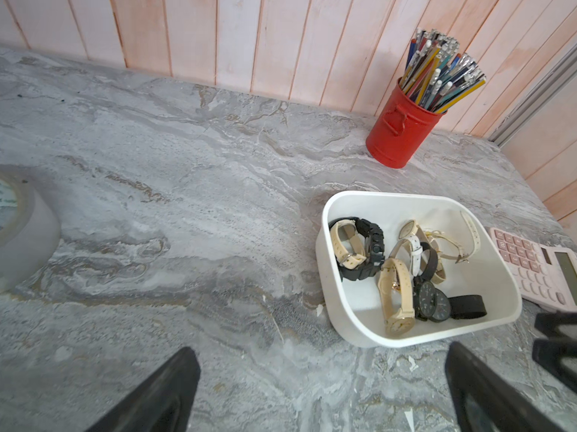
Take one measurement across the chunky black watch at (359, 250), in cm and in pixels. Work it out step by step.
Physical size ≈ 7.1 cm
Opposite edges: (353, 217), (365, 277)
Size in pixels = sqrt((365 - 353)^2 + (277 - 217)^2) = 61 px
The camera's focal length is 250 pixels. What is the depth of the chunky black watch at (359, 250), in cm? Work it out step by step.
Depth = focal length * physical size / size in pixels = 250 * 7.1 / 61 = 29.1 cm
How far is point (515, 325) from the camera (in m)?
0.357
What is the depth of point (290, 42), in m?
0.438
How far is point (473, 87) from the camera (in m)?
0.347
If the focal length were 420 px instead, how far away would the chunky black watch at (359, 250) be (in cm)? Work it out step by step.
Depth = focal length * physical size / size in pixels = 420 * 7.1 / 61 = 48.9 cm
